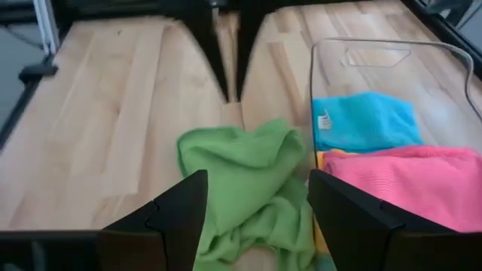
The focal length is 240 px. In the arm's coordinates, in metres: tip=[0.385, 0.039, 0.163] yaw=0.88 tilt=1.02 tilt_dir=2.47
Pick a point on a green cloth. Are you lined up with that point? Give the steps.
Green cloth: pixel (258, 211)
Going straight down, the gripper lands at: (255, 261)
Gap right in the picture: about 0.005 m
Gap up in the picture: about 0.043 m
Picture right, in the arm's axes = (cos(yaw), sin(yaw)) = (cos(0.88), sin(0.88)) = (0.637, 0.771)
Picture up, in the arm's axes = (-sin(yaw), cos(yaw)) = (-0.771, 0.637)
Move = gap right * picture right + gap up * picture up = 0.005 * (0.637, 0.771) + 0.043 * (-0.771, 0.637) = (-0.030, 0.031) m
New position = tip + move = (0.385, 0.039) + (-0.030, 0.031) = (0.355, 0.070) m
Distance to move = sqrt((-0.030)^2 + 0.031^2) = 0.043 m
Lined up (within 0.02 m)? 0.043 >= 0.02, so no
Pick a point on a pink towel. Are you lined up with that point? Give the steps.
Pink towel: pixel (422, 177)
Going straight down, the gripper lands at: (255, 261)
Gap right in the picture: about 0.125 m
Gap up in the picture: about 0.036 m
Picture right, in the arm's axes = (cos(yaw), sin(yaw)) = (cos(0.88), sin(0.88)) = (0.637, 0.771)
Picture up, in the arm's axes = (-sin(yaw), cos(yaw)) = (-0.771, 0.637)
Move = gap right * picture right + gap up * picture up = 0.125 * (0.637, 0.771) + 0.036 * (-0.771, 0.637) = (0.052, 0.119) m
New position = tip + move = (0.385, 0.039) + (0.052, 0.119) = (0.437, 0.158) m
Distance to move = sqrt(0.052^2 + 0.119^2) = 0.130 m
Lined up (within 0.02 m)? 0.130 >= 0.02, so no
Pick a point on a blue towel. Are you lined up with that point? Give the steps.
Blue towel: pixel (372, 126)
Going straight down, the gripper lands at: (255, 261)
Gap right in the picture: about 0.141 m
Gap up in the picture: about 0.134 m
Picture right, in the arm's axes = (cos(yaw), sin(yaw)) = (cos(0.88), sin(0.88)) = (0.637, 0.771)
Picture up, in the arm's axes = (-sin(yaw), cos(yaw)) = (-0.771, 0.637)
Move = gap right * picture right + gap up * picture up = 0.141 * (0.637, 0.771) + 0.134 * (-0.771, 0.637) = (-0.013, 0.194) m
New position = tip + move = (0.385, 0.039) + (-0.013, 0.194) = (0.372, 0.233) m
Distance to move = sqrt((-0.013)^2 + 0.194^2) = 0.194 m
Lined up (within 0.02 m)? 0.194 >= 0.02, so no
